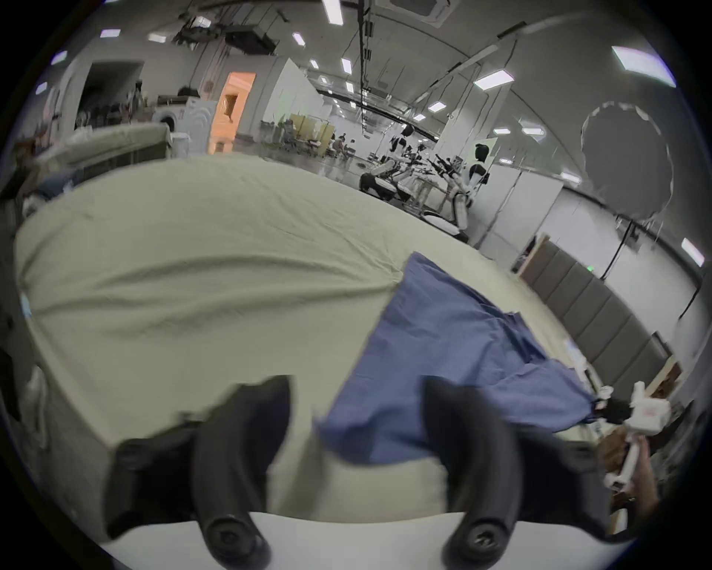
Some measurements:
the spot at column 317, row 279 range from camera: 289 millimetres.
line length the spot at column 187, row 197 to the spot at column 263, row 344: 394 millimetres.
distance camera to the spot at column 187, row 197: 329 millimetres.
